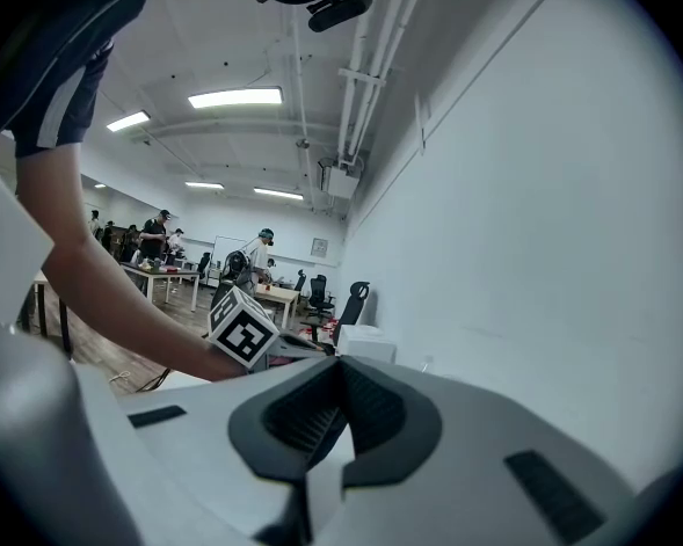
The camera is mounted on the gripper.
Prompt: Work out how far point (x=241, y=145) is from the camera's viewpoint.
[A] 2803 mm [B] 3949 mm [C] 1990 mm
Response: A

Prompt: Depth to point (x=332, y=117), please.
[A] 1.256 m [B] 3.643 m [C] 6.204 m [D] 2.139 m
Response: D

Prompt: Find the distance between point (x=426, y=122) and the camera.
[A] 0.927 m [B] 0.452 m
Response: A

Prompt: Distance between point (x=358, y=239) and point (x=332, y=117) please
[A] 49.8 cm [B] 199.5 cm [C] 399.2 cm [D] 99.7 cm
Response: B

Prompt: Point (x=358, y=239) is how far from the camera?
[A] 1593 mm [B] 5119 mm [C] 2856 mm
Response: C

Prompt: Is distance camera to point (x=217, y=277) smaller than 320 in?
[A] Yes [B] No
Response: A

